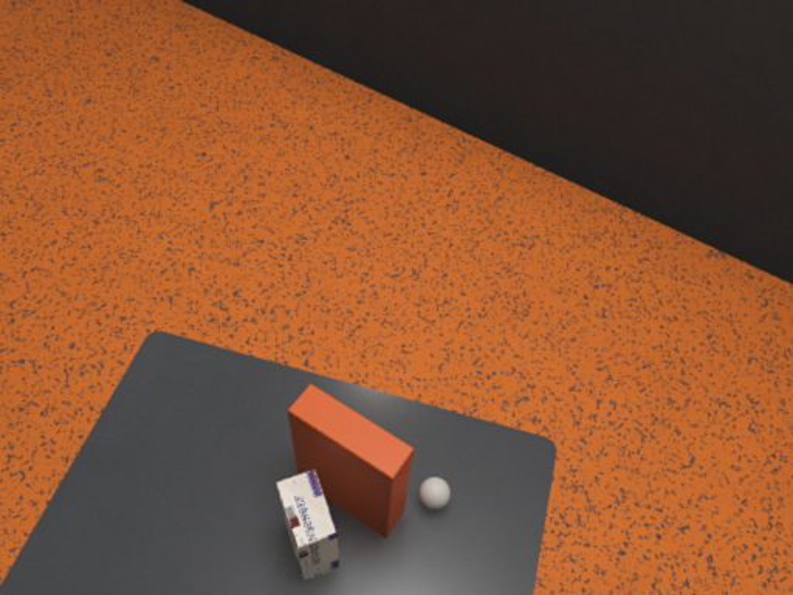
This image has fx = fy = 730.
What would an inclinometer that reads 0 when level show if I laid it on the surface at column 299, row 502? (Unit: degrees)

0

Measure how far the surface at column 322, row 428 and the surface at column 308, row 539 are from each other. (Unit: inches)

3.2

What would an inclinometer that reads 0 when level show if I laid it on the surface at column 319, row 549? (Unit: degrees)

90

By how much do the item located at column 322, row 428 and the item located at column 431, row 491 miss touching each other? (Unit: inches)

0.6

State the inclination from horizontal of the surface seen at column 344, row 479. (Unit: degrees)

90

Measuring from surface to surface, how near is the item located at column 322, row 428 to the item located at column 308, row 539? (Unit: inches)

0.5

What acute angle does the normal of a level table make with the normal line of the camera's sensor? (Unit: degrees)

36

